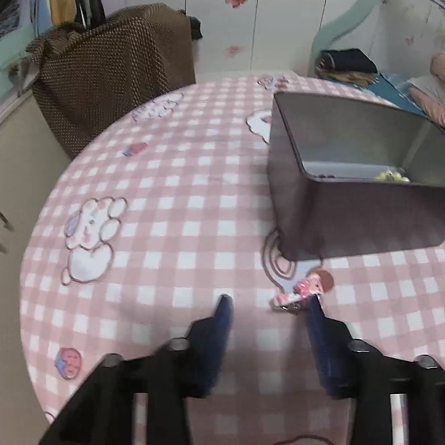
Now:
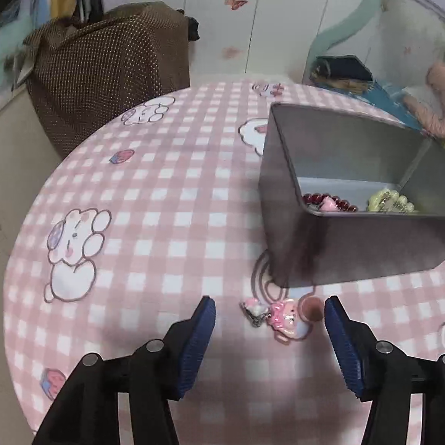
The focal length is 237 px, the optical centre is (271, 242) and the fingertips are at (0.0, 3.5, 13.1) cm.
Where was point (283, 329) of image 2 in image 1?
[291, 300]
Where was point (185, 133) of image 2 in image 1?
[194, 125]
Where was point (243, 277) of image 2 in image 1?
[254, 252]
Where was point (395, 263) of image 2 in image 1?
[400, 238]
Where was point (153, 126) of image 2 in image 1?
[163, 120]
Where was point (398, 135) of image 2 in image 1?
[398, 117]
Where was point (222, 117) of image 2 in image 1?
[229, 110]
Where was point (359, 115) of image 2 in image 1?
[359, 99]
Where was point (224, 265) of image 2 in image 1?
[236, 241]
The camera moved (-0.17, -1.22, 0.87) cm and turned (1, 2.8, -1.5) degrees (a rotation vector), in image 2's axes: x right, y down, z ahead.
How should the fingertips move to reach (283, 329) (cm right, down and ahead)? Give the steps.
Same point in image 1: (291, 300)
Lens distortion: too large to triangulate
Estimated depth ≈ 12.6 cm
Right of the camera ≈ 0.6 cm
Down from the camera ≈ 4.9 cm
From the fingertips = (right, down, depth) - fingertips = (0.6, 4.9, 12.6) - (0.0, 3.5, 13.1) = (0.6, 1.4, -0.5) cm
If I closed now, would that point be between the fingertips? maybe
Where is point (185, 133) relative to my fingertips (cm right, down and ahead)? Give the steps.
Same point in image 1: (194, 125)
Lens distortion: too large to triangulate
Estimated depth ≈ 21.5 cm
Right of the camera ≈ -9.0 cm
Down from the camera ≈ -11.3 cm
From the fingertips = (right, down, depth) - fingertips = (-9.0, -11.3, 21.5) - (0.0, 3.5, 13.1) = (-9.0, -14.8, 8.4) cm
If I closed now, would that point be between the fingertips? no
